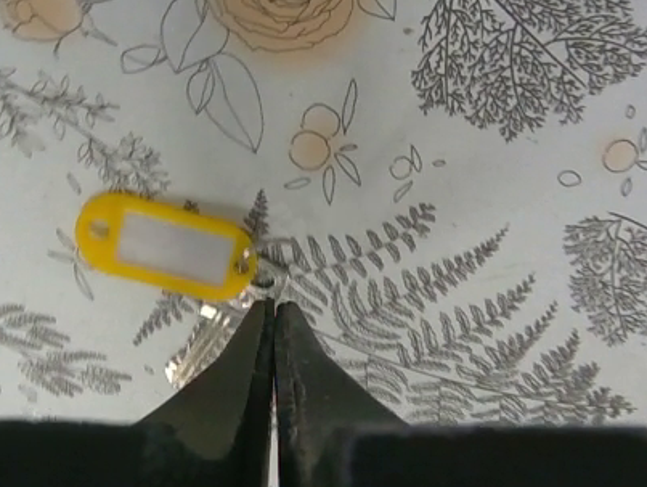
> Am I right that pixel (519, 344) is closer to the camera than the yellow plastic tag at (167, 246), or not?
no
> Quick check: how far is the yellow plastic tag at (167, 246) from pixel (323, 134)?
0.051 m
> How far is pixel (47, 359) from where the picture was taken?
0.184 m
